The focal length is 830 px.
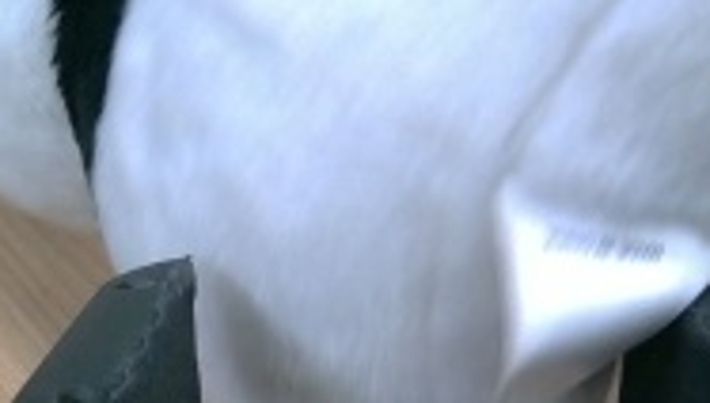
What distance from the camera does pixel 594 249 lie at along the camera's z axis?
0.105 metres

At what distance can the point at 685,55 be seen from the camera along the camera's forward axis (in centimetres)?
9.9

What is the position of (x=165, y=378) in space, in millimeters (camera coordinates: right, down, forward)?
(-20, 18, 85)

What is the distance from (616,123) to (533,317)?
2.6 cm

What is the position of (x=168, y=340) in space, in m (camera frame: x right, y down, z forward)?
(-0.020, 0.015, 0.087)

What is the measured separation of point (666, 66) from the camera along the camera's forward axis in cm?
10.0

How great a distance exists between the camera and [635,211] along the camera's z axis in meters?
0.105

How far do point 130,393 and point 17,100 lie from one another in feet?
0.357

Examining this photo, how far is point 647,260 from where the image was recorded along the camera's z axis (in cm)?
10.1

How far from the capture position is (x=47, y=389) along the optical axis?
0.233 ft

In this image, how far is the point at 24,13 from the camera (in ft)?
0.513

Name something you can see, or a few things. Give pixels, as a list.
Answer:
- white sewn label (567,366)

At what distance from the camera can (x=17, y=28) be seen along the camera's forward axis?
0.518 ft

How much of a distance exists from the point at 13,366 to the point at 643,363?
191 millimetres
